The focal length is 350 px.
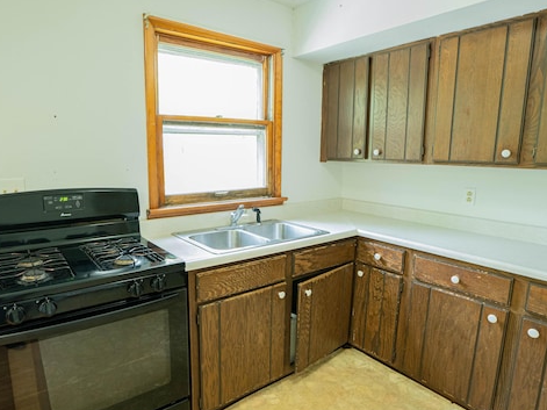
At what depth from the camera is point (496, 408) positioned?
1862mm

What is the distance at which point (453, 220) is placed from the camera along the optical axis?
2468 mm

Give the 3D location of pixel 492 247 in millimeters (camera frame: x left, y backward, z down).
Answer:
(-1190, -2016, 235)

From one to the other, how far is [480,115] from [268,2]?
1541mm

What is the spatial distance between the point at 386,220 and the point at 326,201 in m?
0.52

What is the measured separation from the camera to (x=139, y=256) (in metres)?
1.58

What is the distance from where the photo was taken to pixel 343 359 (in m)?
2.42

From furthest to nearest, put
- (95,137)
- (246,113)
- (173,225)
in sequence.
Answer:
(246,113)
(173,225)
(95,137)

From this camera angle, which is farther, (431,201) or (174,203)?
(431,201)

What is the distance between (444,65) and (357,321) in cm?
170

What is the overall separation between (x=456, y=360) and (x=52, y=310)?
2.00 meters

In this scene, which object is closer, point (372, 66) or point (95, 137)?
point (95, 137)

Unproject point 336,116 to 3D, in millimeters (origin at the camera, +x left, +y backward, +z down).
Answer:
(-477, -2772, -691)

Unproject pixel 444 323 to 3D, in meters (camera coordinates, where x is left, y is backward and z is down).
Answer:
(-0.93, -2.01, 0.65)

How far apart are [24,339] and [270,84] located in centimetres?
216

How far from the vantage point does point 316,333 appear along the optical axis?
2.20 meters

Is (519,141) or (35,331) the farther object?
(519,141)

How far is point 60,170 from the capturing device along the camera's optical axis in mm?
1711

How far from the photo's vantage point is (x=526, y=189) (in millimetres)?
2185

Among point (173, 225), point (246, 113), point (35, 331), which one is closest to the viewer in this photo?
point (35, 331)

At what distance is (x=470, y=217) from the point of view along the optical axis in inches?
94.3

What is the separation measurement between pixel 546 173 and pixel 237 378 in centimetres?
207

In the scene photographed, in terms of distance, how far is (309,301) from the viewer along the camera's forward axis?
6.91ft
